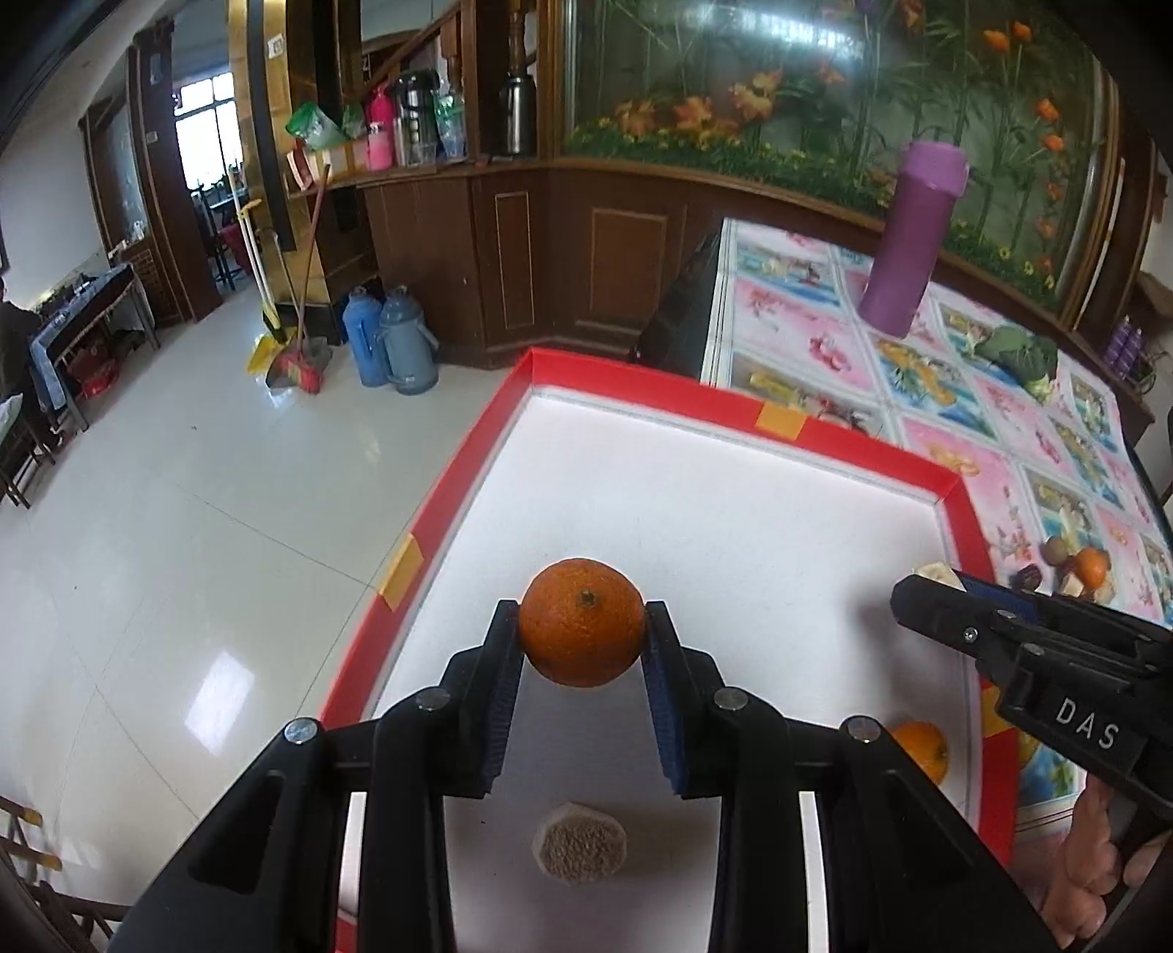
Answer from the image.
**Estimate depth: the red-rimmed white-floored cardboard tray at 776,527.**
~19.5cm

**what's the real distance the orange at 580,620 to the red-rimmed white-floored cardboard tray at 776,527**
~12.9cm

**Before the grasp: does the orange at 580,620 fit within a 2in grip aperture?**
Yes

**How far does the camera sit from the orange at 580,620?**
~10.3cm

